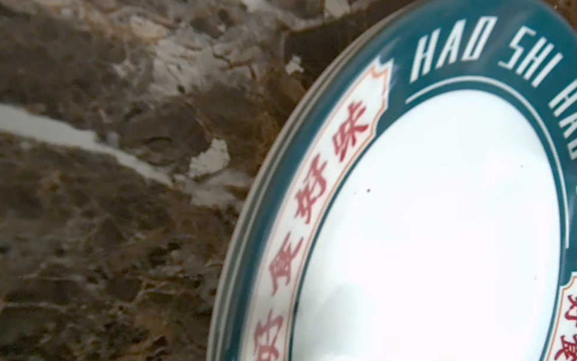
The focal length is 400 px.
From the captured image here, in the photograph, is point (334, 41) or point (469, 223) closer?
point (334, 41)

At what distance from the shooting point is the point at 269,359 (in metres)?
0.09

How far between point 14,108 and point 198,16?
4.6 centimetres

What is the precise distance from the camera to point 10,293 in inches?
3.38

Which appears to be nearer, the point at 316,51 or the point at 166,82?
the point at 166,82

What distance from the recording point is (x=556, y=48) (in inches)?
5.53

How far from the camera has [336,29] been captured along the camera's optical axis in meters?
0.13

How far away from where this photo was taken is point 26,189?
8.7 centimetres

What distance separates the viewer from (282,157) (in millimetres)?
86

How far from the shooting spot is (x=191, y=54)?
103 mm

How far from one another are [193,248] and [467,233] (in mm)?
101

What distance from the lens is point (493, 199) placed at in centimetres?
15.2

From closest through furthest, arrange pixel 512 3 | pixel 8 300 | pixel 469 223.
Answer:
pixel 8 300, pixel 512 3, pixel 469 223

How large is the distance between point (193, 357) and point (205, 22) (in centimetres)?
8.3

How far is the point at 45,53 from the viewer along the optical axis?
88 millimetres

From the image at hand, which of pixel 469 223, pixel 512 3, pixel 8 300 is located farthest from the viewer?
pixel 469 223

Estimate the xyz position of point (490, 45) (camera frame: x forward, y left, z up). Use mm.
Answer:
(125, -63, 38)

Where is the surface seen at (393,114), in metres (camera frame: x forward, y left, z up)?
(0.114, -0.030, 0.017)

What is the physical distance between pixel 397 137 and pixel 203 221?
0.06m

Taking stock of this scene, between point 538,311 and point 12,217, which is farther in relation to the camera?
point 538,311

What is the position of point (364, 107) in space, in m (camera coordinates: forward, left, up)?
(0.100, -0.019, 0.016)

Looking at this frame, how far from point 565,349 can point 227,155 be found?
0.606 ft

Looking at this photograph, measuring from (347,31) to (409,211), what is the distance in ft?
0.19
